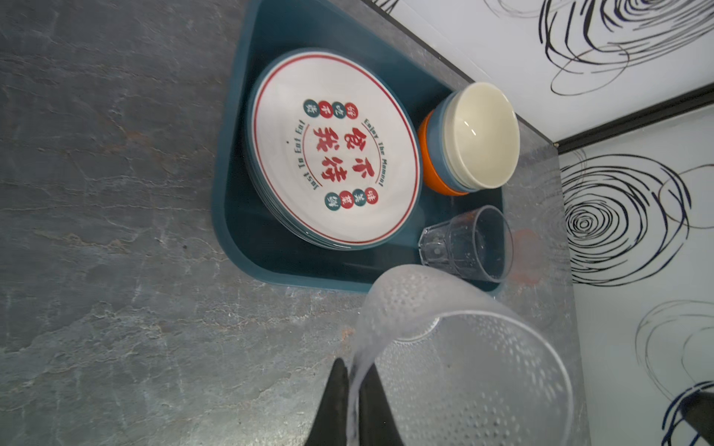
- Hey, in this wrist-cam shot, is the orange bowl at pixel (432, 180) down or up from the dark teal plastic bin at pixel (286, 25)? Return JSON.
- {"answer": "down"}
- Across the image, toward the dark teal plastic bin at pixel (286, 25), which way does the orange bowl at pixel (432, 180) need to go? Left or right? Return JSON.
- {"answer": "left"}
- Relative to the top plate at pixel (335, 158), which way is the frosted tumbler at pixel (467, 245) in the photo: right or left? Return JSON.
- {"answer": "right"}
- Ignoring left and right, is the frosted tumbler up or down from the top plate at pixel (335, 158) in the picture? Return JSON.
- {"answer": "down"}
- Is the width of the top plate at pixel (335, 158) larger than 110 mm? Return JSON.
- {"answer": true}
